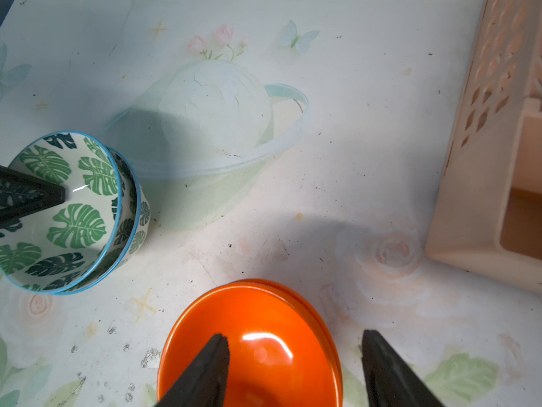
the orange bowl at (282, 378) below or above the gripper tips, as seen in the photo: below
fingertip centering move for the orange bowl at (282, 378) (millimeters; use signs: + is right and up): -4, -90
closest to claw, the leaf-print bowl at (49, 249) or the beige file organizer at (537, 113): beige file organizer
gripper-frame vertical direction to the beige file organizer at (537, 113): up
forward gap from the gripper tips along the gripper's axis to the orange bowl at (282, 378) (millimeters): 35
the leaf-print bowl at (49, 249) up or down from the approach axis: down
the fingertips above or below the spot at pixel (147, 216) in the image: below
